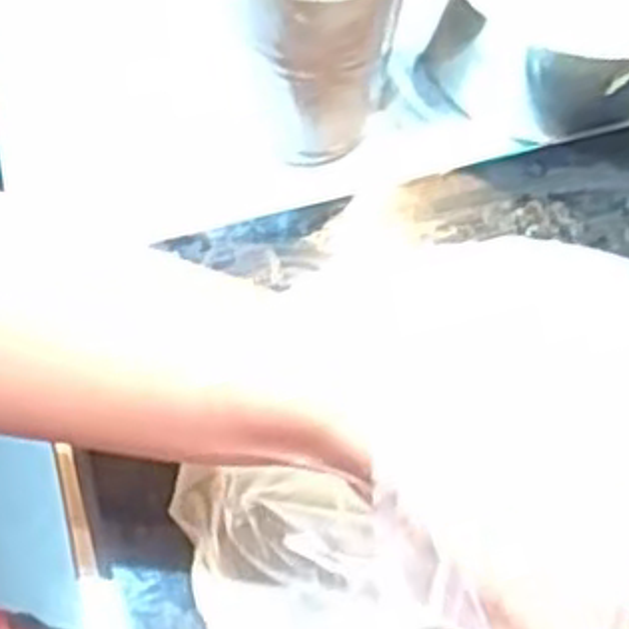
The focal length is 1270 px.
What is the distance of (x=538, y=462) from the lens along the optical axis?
540 mm

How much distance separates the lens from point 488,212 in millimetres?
537

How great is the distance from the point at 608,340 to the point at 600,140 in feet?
0.288

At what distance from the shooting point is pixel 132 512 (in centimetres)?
48.5

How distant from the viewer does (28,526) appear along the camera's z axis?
4.094 feet

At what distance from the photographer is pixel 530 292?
0.539 meters

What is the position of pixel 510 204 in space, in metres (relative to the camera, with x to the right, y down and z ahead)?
(0.081, -0.046, 0.539)

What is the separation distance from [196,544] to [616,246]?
213 millimetres

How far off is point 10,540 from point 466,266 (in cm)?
83.0

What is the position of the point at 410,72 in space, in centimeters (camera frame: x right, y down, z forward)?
(4.3, -11.1, 58.8)

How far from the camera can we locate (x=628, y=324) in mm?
533

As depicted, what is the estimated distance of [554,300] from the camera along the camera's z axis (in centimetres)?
53.9

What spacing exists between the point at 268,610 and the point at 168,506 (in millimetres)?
54

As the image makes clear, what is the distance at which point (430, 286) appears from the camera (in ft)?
1.779

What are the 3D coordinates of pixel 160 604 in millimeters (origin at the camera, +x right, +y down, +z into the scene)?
(-58, 109, 475)

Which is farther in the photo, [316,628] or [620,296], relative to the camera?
[620,296]

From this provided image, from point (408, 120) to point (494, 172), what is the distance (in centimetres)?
6.2

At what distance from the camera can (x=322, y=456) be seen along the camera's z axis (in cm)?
36.4

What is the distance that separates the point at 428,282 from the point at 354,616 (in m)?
0.146
